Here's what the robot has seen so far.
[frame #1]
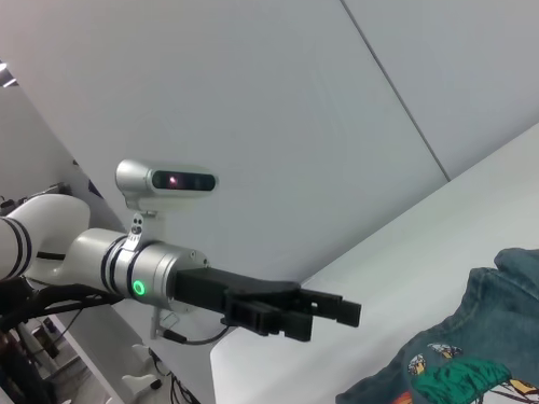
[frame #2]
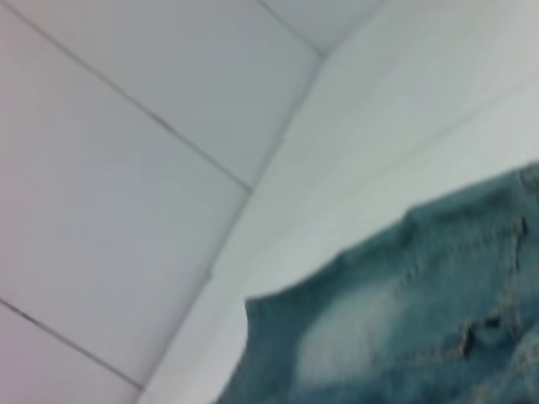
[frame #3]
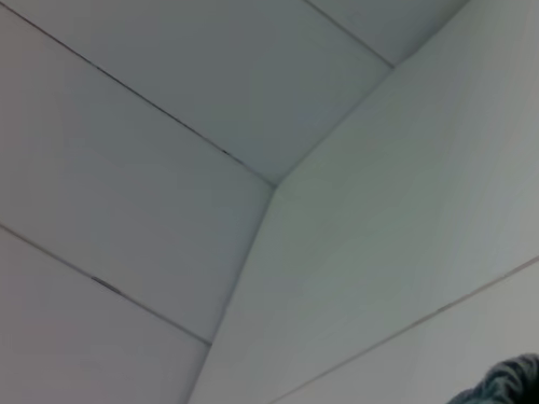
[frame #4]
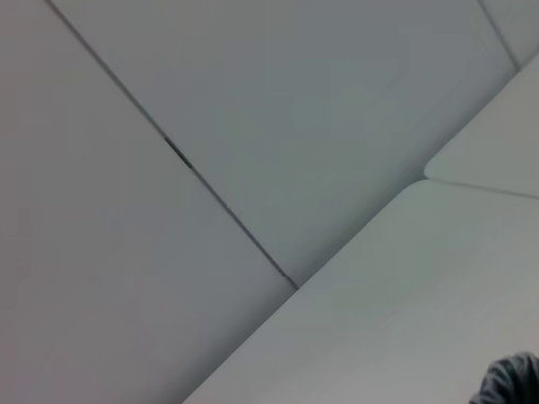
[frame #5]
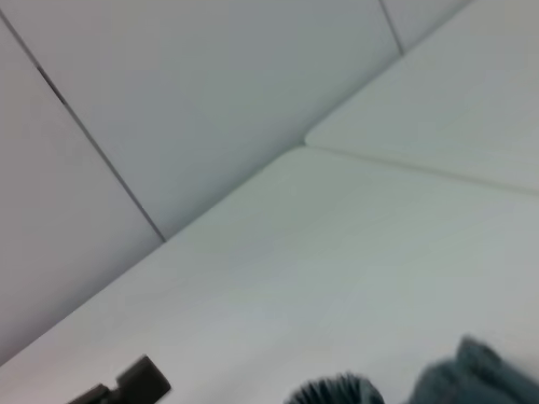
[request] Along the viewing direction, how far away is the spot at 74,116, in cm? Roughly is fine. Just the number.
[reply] 68
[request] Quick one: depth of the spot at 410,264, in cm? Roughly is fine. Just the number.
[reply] 48
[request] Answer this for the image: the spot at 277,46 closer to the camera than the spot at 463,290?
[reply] Nope.
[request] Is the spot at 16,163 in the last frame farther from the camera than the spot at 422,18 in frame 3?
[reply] Nope.
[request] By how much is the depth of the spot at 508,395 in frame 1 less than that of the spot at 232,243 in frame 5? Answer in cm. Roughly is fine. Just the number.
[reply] 24
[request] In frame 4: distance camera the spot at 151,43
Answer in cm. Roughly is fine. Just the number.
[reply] 64
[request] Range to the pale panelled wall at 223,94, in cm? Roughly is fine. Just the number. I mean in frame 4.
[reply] 68
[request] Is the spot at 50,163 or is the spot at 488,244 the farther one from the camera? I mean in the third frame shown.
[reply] spot at 50,163
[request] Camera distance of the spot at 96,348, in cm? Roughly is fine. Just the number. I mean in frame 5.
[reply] 60
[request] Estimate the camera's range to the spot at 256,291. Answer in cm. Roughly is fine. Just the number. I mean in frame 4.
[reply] 74
